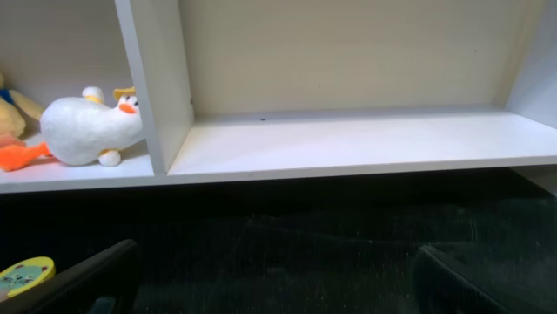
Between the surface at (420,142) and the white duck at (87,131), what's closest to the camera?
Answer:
The white duck at (87,131) is in front.
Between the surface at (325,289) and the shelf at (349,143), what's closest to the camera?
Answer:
The surface at (325,289) is in front.
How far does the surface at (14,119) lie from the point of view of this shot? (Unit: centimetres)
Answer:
Approximately 38.6 centimetres.
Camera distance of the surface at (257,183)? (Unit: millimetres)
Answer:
Roughly 460 millimetres.
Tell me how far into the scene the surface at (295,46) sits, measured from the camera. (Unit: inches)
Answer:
It's 17.3 inches away.
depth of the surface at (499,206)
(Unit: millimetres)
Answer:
I'd estimate 390 millimetres.
